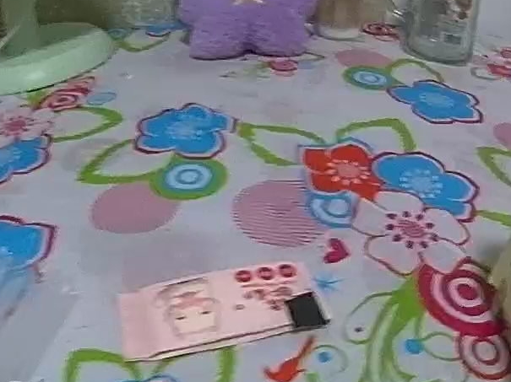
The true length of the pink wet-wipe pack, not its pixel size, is 0.090 m.
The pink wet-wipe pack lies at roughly 0.231 m from the camera.
